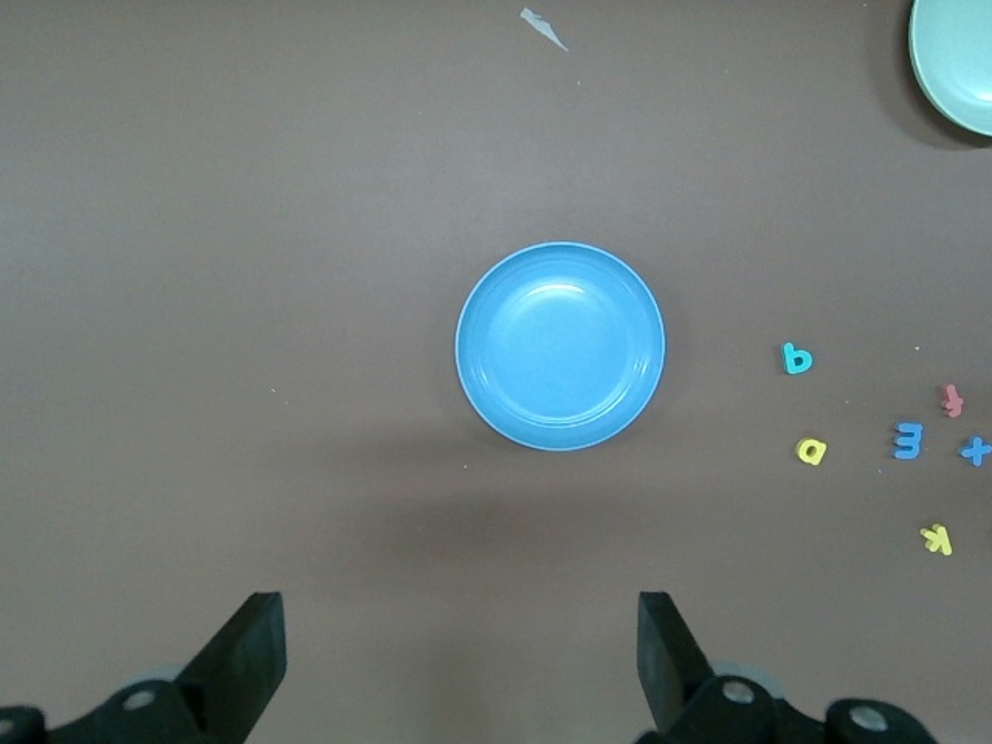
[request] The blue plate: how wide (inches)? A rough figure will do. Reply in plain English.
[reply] The span of the blue plate from edge to edge is 8 inches.
